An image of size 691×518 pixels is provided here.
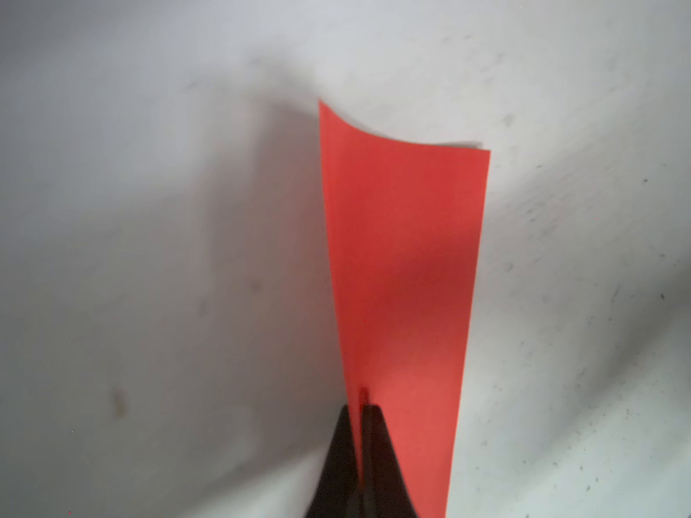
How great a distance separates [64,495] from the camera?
83 millimetres

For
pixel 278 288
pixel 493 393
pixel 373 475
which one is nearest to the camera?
pixel 373 475

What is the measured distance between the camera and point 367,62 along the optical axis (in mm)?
80

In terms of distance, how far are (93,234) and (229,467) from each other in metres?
0.07

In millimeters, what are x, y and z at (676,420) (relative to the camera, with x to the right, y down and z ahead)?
(208, 95, 169)

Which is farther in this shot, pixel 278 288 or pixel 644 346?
pixel 644 346

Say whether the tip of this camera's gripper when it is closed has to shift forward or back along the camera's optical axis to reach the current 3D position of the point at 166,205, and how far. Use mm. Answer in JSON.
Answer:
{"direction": "back", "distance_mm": 21}

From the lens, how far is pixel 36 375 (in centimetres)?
7.6

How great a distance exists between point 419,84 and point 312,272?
2.46 inches

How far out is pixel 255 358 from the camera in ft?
0.30

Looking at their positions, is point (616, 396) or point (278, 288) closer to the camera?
point (278, 288)

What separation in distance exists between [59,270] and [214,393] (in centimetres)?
4.8

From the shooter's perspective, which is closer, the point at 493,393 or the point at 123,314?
the point at 123,314

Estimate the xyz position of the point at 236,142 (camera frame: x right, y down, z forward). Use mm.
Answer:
(-28, -28, 76)

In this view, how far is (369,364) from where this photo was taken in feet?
0.32

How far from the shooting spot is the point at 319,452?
10.3cm

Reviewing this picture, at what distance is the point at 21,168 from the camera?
67mm

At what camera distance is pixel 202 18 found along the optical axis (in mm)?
70

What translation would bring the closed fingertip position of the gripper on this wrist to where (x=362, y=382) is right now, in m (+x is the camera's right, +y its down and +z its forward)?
(-0.001, -0.011, 0.000)

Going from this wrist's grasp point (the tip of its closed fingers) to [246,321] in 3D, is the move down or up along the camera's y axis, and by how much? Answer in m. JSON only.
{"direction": "up", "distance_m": 0.032}

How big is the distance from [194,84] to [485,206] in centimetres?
9.4

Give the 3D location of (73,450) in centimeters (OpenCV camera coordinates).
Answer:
(-7.0, 4.7, 8.1)

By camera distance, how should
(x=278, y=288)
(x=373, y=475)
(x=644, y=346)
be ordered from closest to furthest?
(x=373, y=475), (x=278, y=288), (x=644, y=346)

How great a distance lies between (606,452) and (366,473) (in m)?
0.17

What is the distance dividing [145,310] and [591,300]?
0.561 feet

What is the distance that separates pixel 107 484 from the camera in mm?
86

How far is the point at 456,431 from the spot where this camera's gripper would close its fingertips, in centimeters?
4.8
